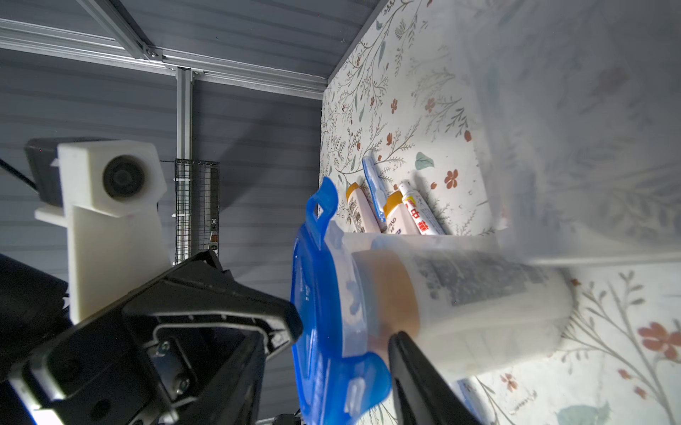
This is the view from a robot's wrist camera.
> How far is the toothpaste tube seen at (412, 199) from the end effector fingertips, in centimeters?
18.4 centimeters.
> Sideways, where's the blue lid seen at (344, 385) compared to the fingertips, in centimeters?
0.5 centimeters to the right.
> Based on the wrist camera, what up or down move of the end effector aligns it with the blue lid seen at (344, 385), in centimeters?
0.2 centimeters down.
